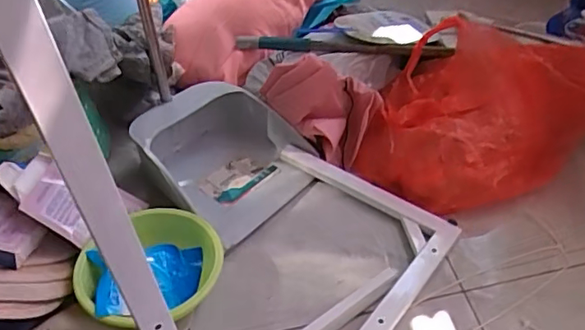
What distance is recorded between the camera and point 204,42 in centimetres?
113.6

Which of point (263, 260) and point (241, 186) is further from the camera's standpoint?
point (241, 186)

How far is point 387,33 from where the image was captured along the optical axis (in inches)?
41.77

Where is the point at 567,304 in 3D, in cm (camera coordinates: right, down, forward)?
(36.6, 18.5, 74.0)

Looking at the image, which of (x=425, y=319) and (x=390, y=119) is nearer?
(x=425, y=319)

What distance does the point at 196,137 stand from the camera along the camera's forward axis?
3.434ft

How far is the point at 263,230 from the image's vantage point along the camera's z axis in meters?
0.894

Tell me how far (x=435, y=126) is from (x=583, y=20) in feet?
1.084

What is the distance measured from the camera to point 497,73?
0.870 meters

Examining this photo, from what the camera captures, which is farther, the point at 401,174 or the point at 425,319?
the point at 401,174

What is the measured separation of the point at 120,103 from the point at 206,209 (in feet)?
0.942

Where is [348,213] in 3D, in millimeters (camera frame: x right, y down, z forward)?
(91, 78, 894)

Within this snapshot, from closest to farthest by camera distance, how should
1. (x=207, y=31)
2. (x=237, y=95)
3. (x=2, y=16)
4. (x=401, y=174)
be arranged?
(x=2, y=16) → (x=401, y=174) → (x=237, y=95) → (x=207, y=31)

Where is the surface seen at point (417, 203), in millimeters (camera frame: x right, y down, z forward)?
(194, 60, 855)

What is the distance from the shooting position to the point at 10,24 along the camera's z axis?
0.304 m

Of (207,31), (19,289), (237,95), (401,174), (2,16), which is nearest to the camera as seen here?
(2,16)

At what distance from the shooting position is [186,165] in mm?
992

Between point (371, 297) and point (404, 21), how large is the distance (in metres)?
0.563

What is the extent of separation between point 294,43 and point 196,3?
24.0 centimetres

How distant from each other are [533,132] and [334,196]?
0.322m

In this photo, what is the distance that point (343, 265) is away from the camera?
32.75 inches

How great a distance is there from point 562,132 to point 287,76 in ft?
1.422

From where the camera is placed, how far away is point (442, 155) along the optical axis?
83.9 centimetres
